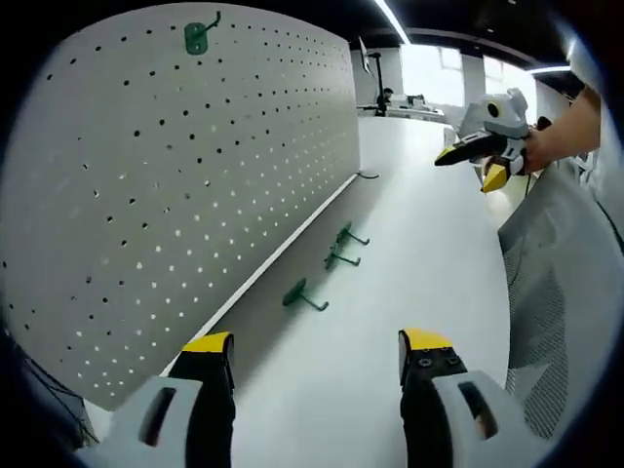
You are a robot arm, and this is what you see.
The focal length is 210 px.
Query: From the camera, how far is the point at x=298, y=256?
a) 31.0 centimetres
b) 19.2 centimetres
Result: a
Query: What's the as-the-crow-flies distance from the point at x=433, y=341 to the point at x=378, y=254?
a) 63.6 centimetres
b) 37.2 centimetres
c) 21.8 centimetres
d) 12.8 centimetres
Result: c
Query: Give me the depth of the point at x=433, y=341.
a) 7.7 centimetres
b) 4.2 centimetres
Result: a
Query: How far into the scene is the point at x=445, y=142, counting from the camera?
a) 75.6 centimetres
b) 37.0 centimetres
Result: a
Query: Is the point at x=378, y=254 nearer the camera than the point at x=350, y=175 is?
a) No
b) Yes
Result: b
Query: Is the point at x=231, y=72 less than 8.1 centimetres away from where the picture was taken?
a) Yes
b) No
Result: b
